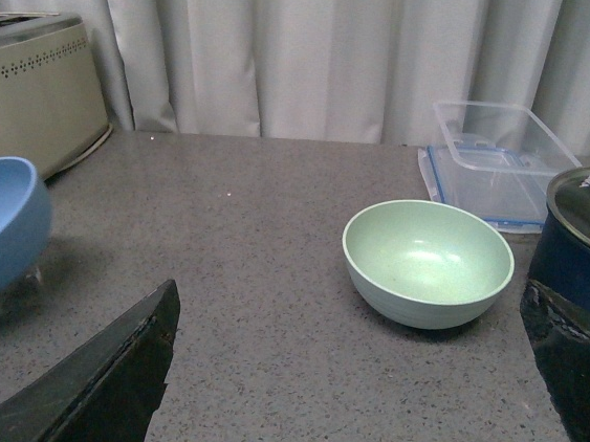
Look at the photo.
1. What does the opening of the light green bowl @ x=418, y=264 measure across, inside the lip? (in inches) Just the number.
5.2
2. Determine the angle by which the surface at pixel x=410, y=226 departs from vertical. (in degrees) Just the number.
23
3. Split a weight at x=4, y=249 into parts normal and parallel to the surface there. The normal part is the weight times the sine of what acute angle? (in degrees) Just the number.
10
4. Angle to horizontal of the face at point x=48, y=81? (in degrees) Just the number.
89
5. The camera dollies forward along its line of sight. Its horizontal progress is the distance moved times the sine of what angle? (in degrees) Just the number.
56
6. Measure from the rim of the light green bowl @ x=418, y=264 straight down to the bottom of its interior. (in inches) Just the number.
2.1
